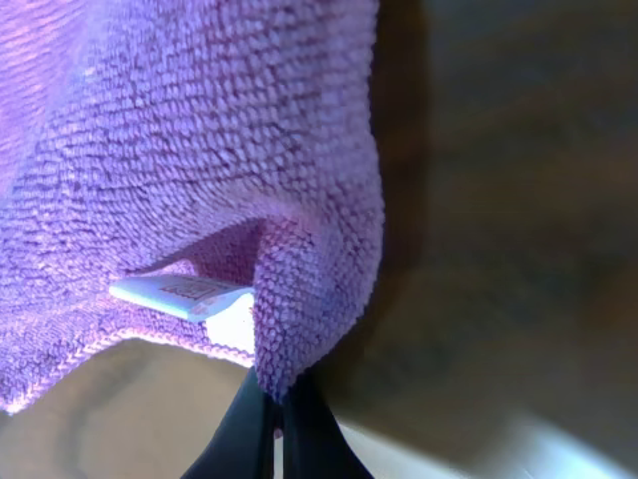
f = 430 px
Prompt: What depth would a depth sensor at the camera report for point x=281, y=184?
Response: 2.9in

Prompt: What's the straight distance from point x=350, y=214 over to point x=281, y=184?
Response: 0.5in

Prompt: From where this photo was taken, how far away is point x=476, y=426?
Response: 3.1in

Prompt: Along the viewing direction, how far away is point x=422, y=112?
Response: 2.7in

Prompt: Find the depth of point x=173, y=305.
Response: 3.6in

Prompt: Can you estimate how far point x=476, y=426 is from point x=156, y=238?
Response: 2.8in

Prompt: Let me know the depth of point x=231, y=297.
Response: 3.6in

